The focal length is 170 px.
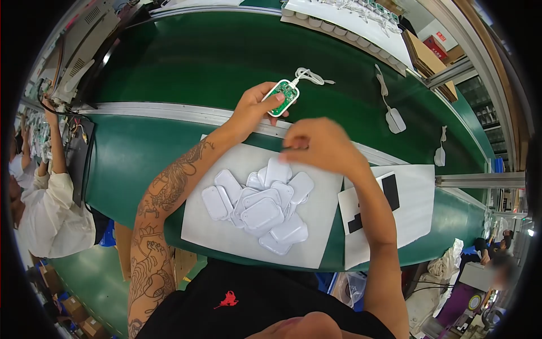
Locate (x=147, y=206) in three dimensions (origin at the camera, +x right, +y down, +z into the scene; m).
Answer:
(-0.245, 0.056, 0.267)

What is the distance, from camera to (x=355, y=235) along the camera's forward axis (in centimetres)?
39.4

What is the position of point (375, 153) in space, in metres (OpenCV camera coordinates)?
(0.271, -0.064, 0.407)

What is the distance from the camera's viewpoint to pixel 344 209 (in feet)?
1.266

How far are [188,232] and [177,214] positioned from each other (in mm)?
48

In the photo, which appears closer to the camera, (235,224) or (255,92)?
(255,92)

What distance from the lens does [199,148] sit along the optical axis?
293 millimetres

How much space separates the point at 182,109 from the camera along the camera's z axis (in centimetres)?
35.2

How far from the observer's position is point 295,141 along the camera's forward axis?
1.071 ft

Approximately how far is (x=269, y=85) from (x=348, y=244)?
1.352ft

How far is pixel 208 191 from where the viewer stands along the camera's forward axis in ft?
1.137

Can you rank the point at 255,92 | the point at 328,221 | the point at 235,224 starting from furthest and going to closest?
the point at 328,221 → the point at 235,224 → the point at 255,92

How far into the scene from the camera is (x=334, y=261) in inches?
15.18

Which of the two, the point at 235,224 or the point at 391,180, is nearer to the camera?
the point at 235,224

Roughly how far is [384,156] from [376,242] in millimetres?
237

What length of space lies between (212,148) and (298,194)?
199 millimetres

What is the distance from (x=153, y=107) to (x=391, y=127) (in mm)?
670

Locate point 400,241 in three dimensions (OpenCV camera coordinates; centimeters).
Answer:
(39.8, 19.9, 41.0)

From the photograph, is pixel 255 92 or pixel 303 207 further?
pixel 303 207

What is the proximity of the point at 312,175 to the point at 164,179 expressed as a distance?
30.6 cm

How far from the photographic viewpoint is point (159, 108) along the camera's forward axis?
1.136 feet

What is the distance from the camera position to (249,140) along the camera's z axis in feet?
1.246

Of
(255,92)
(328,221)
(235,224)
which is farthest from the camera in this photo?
(328,221)
